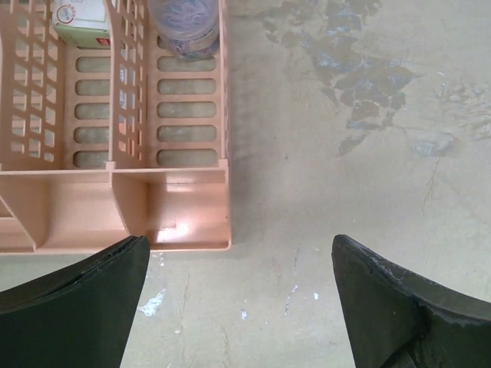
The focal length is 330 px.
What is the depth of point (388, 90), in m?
0.34
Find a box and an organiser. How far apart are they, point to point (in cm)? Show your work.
Box: at (80, 21), depth ≈ 29.7 cm
Organiser: at (70, 191), depth ≈ 31.5 cm
Offset in the image plane ≈ 15.6 cm
Depth offset = 31.5 - 29.7 = 1.8 cm
Total distance = √(offset in the image plane² + depth offset²) = √(15.6² + 1.8²) = 15.7 cm
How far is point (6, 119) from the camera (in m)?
0.24
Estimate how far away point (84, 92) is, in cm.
32.5
